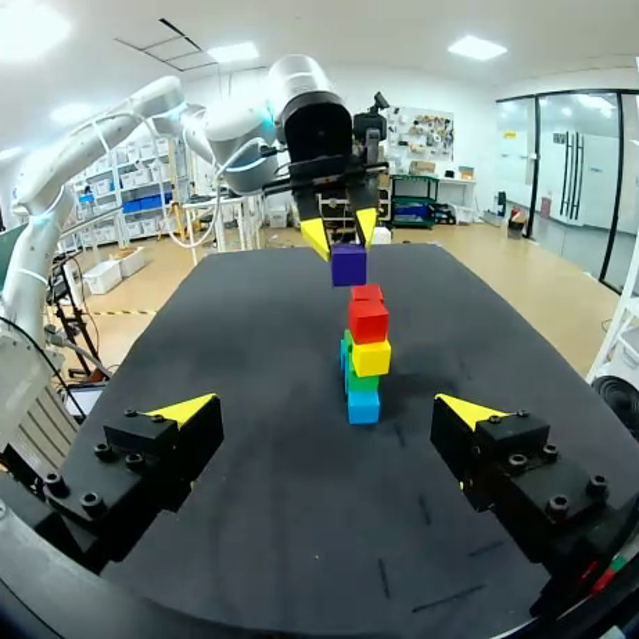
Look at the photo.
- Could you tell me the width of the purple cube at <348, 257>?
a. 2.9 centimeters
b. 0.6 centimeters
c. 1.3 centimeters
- a.
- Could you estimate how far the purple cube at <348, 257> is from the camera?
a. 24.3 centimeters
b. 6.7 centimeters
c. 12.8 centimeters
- a.
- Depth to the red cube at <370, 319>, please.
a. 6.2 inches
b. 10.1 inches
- b.
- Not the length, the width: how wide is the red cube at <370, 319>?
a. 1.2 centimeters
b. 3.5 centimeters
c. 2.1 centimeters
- b.
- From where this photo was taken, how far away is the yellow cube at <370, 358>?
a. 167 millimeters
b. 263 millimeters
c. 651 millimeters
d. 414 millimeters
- b.
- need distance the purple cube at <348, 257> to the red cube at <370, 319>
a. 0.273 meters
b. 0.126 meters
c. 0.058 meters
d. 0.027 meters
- c.
